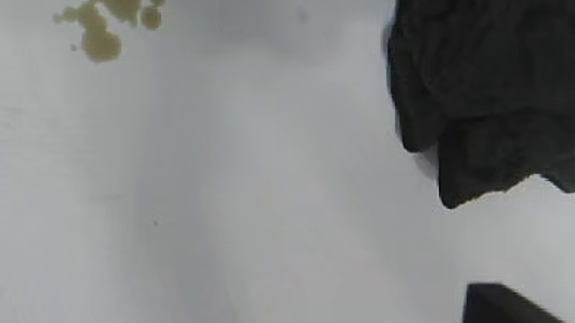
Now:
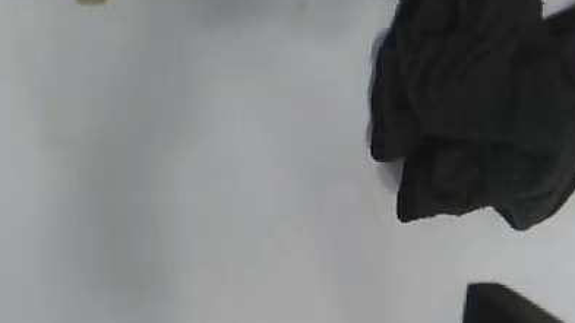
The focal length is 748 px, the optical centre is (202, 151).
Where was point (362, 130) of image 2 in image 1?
[390, 126]
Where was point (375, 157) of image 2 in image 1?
[408, 149]
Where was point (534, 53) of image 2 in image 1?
[539, 14]
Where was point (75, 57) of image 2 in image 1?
[101, 114]
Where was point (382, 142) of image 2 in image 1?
[411, 133]
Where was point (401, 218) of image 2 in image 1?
[447, 204]
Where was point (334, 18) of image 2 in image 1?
[337, 22]
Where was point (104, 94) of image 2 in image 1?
[136, 143]
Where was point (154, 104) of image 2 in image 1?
[184, 142]
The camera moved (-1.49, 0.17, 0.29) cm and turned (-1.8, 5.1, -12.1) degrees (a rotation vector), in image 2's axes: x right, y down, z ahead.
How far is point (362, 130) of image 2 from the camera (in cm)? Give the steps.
In image 1: (390, 126)
Lens distortion: small
Without the rotation = (390, 126) rotated by (1.8, -5.1, 12.1) degrees = (325, 136)
Shift in x = 325 - 362 = -37 px
Pixels from centre = 325 - 202 = 123 px
Depth = (focal length * move right - pixels from centre * move ahead) / shift = (748 * (-1.49) - 123 * 0.29) / (-37) = (-1114.52 - 35.67) / (-37) = -1150.19 / (-37) = 31.1 cm
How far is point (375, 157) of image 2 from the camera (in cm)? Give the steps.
In image 1: (408, 149)
Lens distortion: small
Without the rotation = (408, 149) rotated by (1.8, -5.1, 12.1) degrees = (337, 161)
Shift in x = 337 - 375 = -38 px
Pixels from centre = 337 - 202 = 135 px
Depth = (focal length * move right - pixels from centre * move ahead) / shift = (748 * (-1.49) - 135 * 0.29) / (-38) = (-1114.52 - 39.15) / (-38) = -1153.67 / (-38) = 30.4 cm
